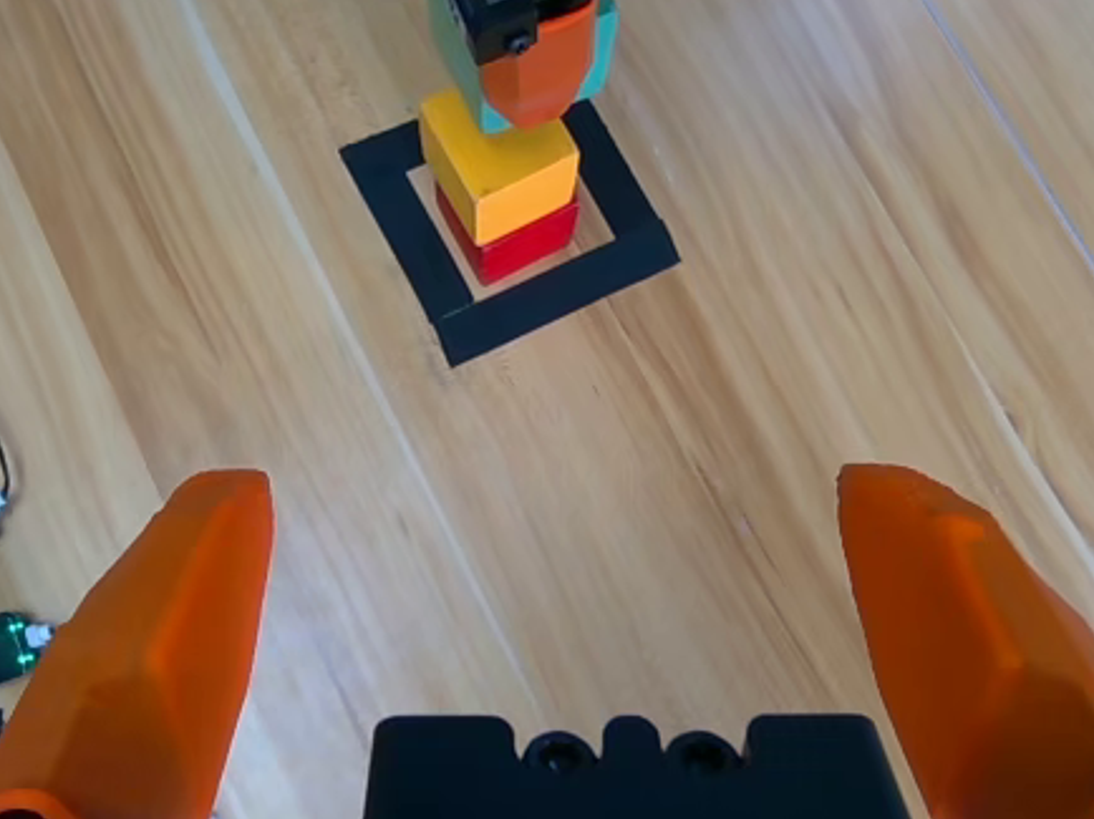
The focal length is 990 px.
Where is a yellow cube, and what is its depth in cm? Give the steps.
Location: (505, 180)
Edges: (437, 182), (558, 121)
Apparent size = √((558 − 437)² + (182 − 121)²) = 136 px
True size ≈ 4.6 cm
Depth = focal length × true size ÷ apparent size = 990 × 4.6 ÷ 136 = 33.5 cm
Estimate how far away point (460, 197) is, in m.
0.330
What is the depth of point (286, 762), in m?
0.354
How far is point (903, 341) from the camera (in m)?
0.394
